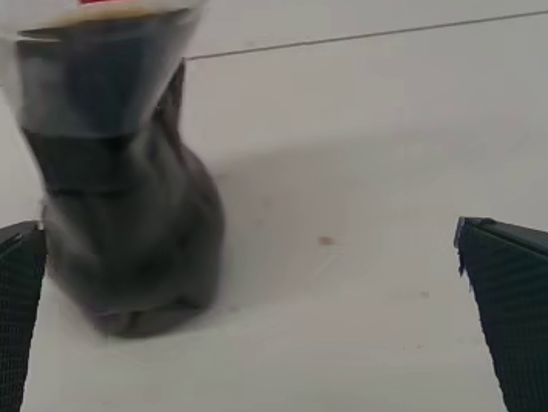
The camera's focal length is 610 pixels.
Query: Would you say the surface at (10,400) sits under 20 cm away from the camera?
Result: yes
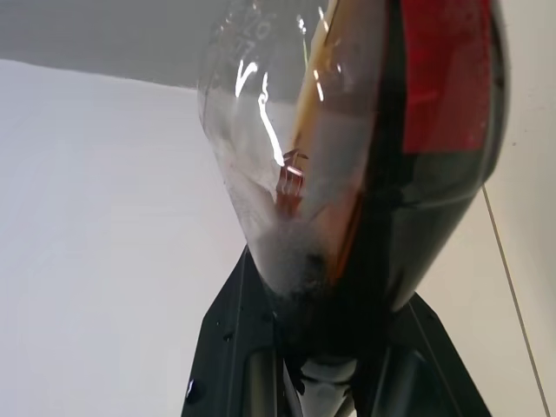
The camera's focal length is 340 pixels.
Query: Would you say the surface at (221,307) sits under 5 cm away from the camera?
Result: no
